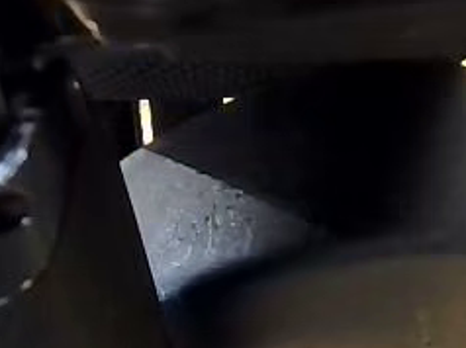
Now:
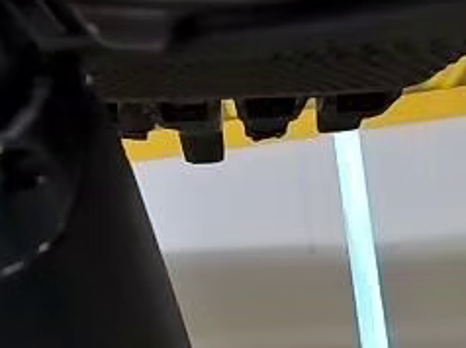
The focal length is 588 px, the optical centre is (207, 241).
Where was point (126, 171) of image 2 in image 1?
on the gripper
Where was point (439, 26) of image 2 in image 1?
on the gripper
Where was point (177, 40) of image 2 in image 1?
on the gripper
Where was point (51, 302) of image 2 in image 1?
on the gripper
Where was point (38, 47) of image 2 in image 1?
on the gripper
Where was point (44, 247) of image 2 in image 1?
on the gripper
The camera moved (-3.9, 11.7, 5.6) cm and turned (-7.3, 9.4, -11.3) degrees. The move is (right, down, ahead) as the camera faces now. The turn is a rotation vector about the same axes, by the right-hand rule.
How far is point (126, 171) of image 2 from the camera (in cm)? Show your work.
Match in image 1: it moves with the camera, so can't triangulate
Depth by eye ≈ 7.3 cm
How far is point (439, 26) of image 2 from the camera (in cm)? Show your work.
Match in image 1: it moves with the camera, so can't triangulate
Depth by eye ≈ 6.6 cm
